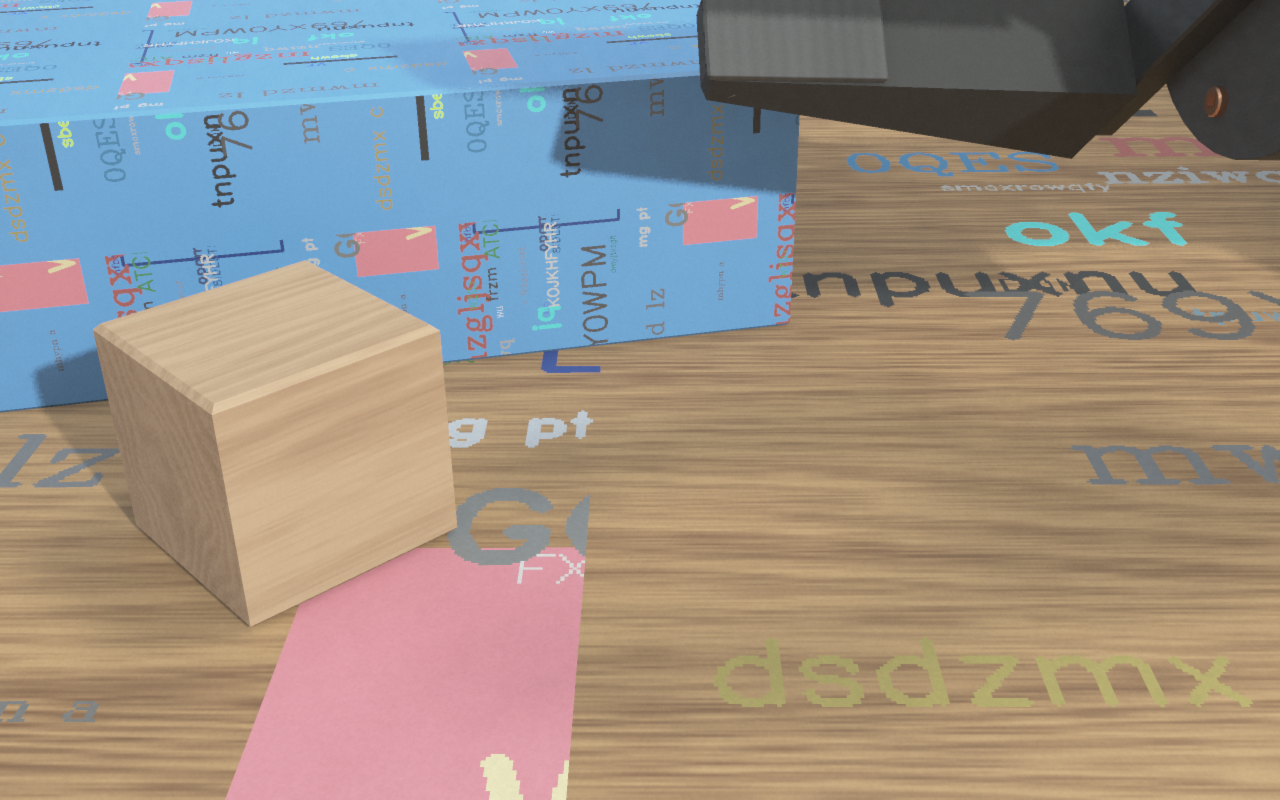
Input: How far are the block at pixel <281, 433> and the spot at <1233, 61> from each other? Reply in plain English.
Output: The distance of the block at pixel <281, 433> from the spot at <1233, 61> is about 15.9 centimeters.
Input: Hey, which is nearer the camera, the block at pixel <281, 433> or the spot at <1111, 377>? Reply in plain English.
Output: Of the spot at <1111, 377> and the block at pixel <281, 433>, the one nearer the lens is the block at pixel <281, 433>.
Input: How much extra distance from the camera does the spot at <233, 266> have compared with the spot at <1193, 60>? Reply in plain English.
Output: The spot at <233, 266> sits deeper in the scene than the spot at <1193, 60>, by 4.6 centimeters.
Input: Let me know the depth of the spot at <1233, 61>. Reply in plain English.
Output: The spot at <1233, 61> has a depth from the camera of 21.4 centimeters.
Input: How far into the scene is the spot at <624, 102>, counting from the camera? Reply in plain English.
Output: The z-distance from the camera to the spot at <624, 102> is 27.5 centimeters.
Input: Estimate the real-world distance between the spot at <624, 102> and the spot at <233, 266>. Reply in plain English.
Output: The distance of the spot at <624, 102> from the spot at <233, 266> is about 8.6 centimeters.
Input: Find out if the spot at <438, 500> is farther than 47 centimeters from the camera
Output: no
Input: What distance separates the spot at <1033, 9> from the camera? Reply in plain English.
Output: The depth of the spot at <1033, 9> is 23.4 centimeters.
